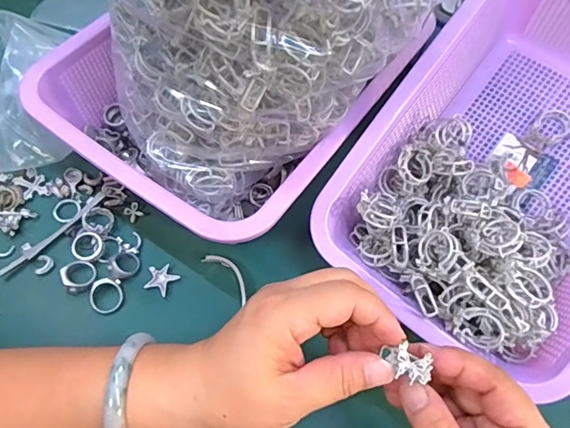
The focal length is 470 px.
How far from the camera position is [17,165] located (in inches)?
15.10

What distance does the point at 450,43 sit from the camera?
1.083 ft

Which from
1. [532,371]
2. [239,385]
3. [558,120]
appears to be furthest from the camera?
[558,120]

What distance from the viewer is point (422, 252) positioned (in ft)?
1.034

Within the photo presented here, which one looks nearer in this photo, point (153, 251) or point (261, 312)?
point (261, 312)

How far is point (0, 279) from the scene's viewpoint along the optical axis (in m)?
0.343

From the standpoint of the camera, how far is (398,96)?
334mm

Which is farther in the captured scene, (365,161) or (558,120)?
(558,120)

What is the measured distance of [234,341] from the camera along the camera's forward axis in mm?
230

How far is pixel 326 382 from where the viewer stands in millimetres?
230

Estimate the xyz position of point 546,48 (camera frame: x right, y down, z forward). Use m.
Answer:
(0.210, -0.133, 0.381)

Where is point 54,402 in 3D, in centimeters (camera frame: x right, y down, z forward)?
(-12.1, 9.9, 24.1)

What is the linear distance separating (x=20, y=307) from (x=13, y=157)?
0.428ft

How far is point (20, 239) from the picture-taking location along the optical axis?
359mm

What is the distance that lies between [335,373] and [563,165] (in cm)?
26.0

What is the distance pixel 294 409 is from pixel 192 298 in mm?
150

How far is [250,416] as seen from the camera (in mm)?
227

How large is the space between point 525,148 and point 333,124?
16.4cm

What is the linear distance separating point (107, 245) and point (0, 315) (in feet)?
0.289

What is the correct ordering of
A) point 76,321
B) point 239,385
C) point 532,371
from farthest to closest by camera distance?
point 76,321 > point 532,371 > point 239,385

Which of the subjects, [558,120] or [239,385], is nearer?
[239,385]

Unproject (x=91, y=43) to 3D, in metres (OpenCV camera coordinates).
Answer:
(-0.156, -0.137, 0.369)

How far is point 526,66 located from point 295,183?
0.224 metres
